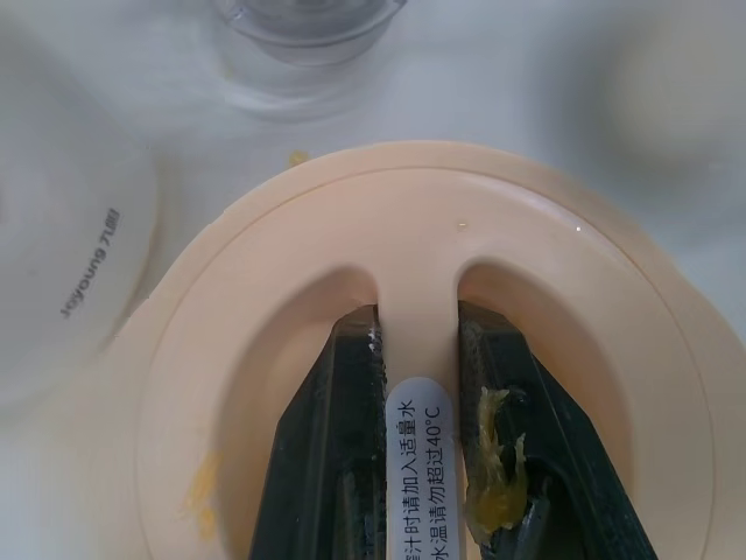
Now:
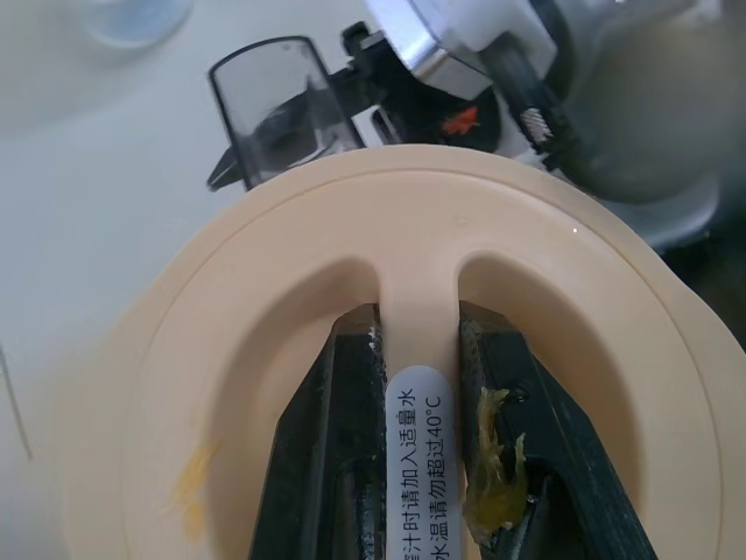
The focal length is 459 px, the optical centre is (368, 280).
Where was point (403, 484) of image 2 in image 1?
moved
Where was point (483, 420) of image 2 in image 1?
on the gripper
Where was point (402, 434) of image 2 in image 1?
moved
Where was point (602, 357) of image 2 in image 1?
moved
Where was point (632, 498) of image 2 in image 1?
moved
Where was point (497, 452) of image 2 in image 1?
on the gripper
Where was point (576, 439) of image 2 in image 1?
on the gripper
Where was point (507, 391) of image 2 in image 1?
on the gripper
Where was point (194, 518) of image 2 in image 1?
moved
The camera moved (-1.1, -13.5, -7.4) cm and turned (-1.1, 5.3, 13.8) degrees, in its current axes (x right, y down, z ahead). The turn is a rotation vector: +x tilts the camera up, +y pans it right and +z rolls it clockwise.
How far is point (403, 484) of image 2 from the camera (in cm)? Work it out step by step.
In image 1: it moved, so can't triangulate
Depth by eye: about 7.8 cm
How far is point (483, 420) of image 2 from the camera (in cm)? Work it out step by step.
In image 1: it moves with the camera, so can't triangulate
Depth by eye: about 6.8 cm
